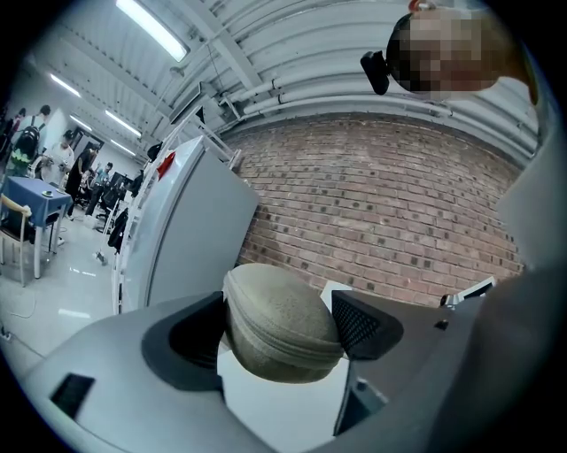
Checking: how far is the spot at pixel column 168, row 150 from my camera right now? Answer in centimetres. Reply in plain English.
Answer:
I'd estimate 73.7 cm.
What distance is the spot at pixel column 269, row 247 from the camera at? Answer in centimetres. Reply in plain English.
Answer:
I'd estimate 86.8 cm.
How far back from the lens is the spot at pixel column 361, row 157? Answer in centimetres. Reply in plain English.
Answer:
That's 78.5 cm.
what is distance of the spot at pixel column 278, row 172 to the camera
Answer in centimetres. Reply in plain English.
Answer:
It's about 104.3 cm away.
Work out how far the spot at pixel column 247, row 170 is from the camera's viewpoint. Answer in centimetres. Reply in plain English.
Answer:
It's 122.2 cm away.
